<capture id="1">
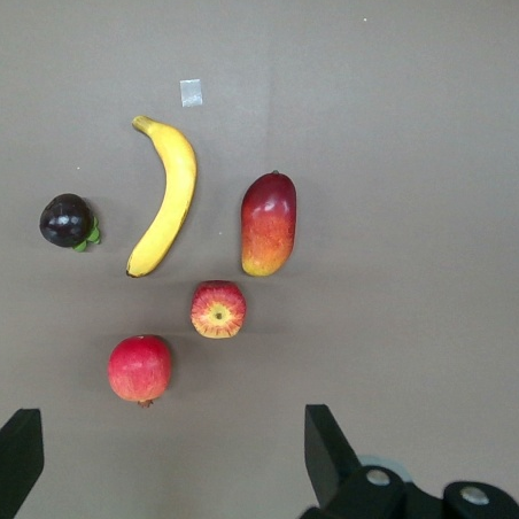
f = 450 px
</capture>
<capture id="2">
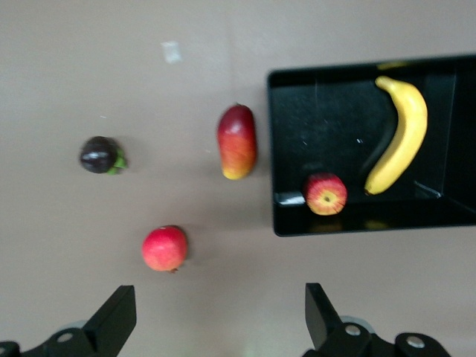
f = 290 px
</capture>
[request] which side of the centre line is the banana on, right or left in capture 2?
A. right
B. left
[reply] A
